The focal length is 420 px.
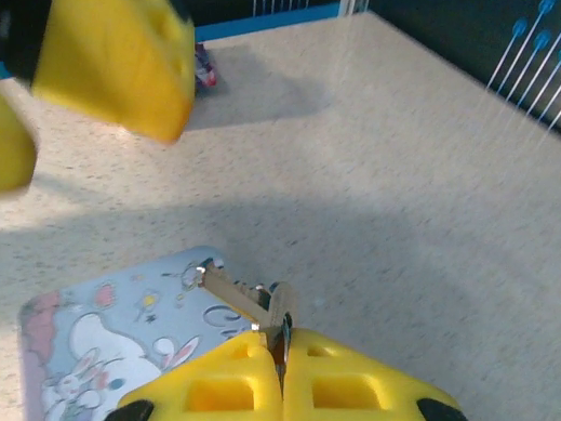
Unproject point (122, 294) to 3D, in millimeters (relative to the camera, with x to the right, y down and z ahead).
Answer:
(-99, 53, 265)

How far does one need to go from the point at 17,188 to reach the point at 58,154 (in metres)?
0.422

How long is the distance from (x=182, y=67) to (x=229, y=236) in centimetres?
28.8

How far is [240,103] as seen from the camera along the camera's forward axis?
21.28 inches

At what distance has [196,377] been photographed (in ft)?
0.236

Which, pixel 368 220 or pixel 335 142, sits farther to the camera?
pixel 335 142

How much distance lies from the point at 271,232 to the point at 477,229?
20.9 centimetres

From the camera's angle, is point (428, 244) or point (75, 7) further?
point (428, 244)

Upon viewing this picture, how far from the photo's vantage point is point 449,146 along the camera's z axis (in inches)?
20.41

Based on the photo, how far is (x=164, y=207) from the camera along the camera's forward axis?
16.28 inches

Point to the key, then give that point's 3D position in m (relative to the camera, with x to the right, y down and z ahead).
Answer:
(241, 298), at (-0.008, 0.018, 0.087)

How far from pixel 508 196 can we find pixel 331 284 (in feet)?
0.795

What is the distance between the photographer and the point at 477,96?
0.603 meters

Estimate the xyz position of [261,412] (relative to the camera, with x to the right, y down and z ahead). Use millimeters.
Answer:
(-3, 29, 62)

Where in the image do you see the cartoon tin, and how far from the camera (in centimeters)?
(108,349), 24.3 centimeters

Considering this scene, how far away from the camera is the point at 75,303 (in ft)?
0.849

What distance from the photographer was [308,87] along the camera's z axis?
22.85 inches

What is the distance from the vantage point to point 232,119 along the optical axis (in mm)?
516

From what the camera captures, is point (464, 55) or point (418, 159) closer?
point (418, 159)
